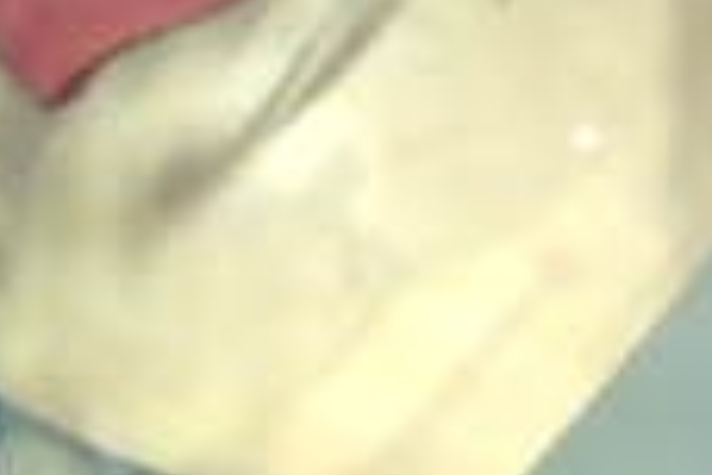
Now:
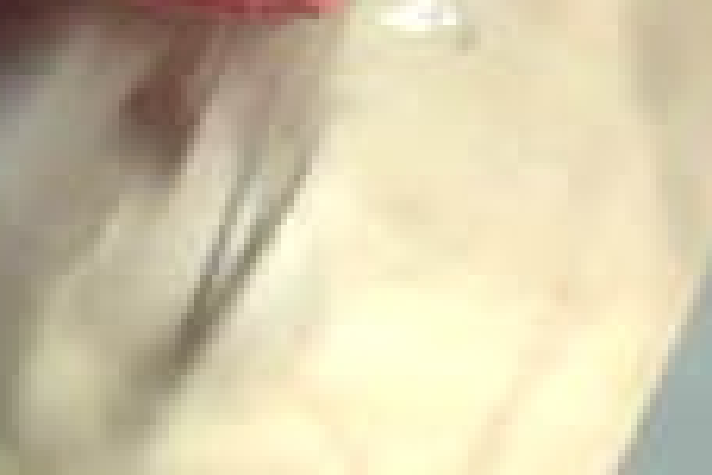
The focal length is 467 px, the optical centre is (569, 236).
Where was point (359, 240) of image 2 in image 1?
[358, 157]
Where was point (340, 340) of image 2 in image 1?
[320, 248]
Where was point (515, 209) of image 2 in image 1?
[519, 163]
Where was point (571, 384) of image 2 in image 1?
[534, 343]
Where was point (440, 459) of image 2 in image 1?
[390, 382]
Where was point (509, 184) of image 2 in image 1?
[518, 137]
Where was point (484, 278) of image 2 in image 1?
[472, 221]
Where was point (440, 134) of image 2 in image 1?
[461, 72]
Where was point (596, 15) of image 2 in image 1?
out of view
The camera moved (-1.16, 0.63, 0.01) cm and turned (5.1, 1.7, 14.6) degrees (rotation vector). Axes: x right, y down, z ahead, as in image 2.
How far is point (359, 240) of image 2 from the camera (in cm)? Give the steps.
Match in image 1: (358, 157)
Lens distortion: too large to triangulate
Estimated depth ~ 21.0 cm
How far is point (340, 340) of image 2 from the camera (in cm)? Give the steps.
Match in image 1: (320, 248)
Lens distortion: too large to triangulate
Estimated depth ~ 21.3 cm
